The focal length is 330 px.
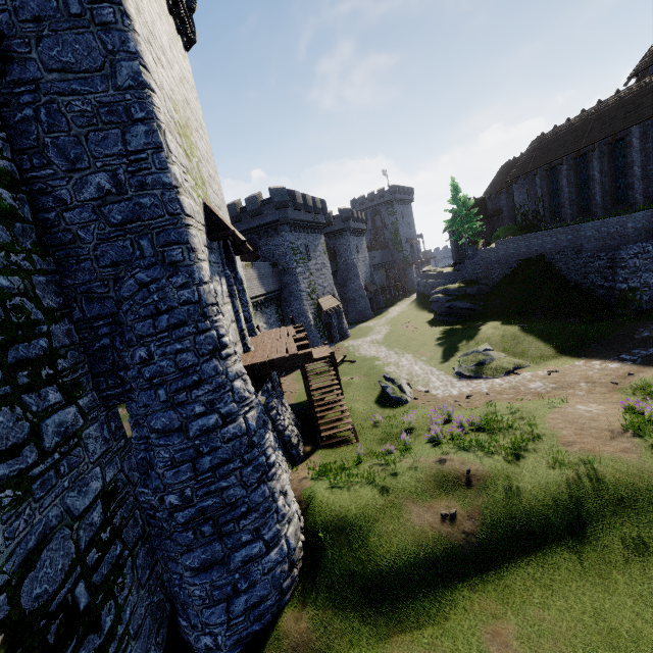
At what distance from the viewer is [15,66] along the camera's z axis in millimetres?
6637

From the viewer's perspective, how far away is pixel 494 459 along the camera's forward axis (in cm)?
1097

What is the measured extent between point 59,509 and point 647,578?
1252 centimetres

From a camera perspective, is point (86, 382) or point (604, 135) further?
point (604, 135)

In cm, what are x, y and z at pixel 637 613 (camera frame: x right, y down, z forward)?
(662, 612, 696)

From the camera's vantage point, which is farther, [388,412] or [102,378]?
[388,412]

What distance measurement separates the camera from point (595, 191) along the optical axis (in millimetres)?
27156

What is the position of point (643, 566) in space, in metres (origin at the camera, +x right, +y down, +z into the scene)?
(7.51, 5.69, 7.74)

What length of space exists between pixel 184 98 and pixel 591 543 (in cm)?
1806

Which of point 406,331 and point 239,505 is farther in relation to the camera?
point 406,331

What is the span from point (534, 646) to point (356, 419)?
468 inches

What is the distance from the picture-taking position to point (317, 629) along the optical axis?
7.51m

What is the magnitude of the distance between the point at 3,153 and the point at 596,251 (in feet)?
102

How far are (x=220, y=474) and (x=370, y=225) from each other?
245 ft

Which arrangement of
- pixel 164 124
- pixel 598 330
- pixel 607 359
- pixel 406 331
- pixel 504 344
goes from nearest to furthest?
pixel 164 124
pixel 607 359
pixel 598 330
pixel 504 344
pixel 406 331

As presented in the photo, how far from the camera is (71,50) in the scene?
673 cm

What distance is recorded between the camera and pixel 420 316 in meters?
44.0

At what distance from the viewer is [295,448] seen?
1479 cm

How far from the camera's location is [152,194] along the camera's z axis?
7.29m

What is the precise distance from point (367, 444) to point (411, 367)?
10.8 meters

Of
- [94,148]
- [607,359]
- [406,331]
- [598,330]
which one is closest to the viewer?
[94,148]

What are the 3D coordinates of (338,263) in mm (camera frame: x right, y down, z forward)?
(1843, -9856, 51281)

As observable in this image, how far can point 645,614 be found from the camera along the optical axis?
6910 mm
